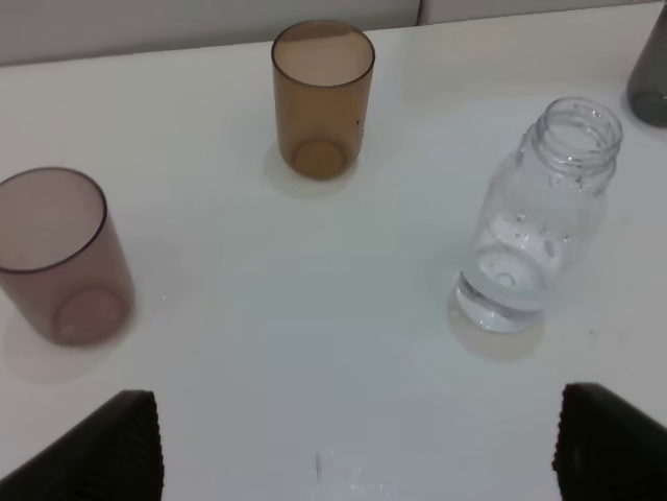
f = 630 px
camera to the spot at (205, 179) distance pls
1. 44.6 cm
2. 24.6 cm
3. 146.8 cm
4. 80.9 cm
1.
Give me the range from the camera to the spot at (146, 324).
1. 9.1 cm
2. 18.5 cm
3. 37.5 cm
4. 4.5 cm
3.
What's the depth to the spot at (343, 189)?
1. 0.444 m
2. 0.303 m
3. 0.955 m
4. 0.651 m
1.
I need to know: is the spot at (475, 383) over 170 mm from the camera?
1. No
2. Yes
2.
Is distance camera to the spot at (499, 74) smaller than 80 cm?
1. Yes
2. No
1.
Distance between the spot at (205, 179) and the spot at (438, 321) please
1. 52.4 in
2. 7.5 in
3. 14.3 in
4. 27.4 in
2.
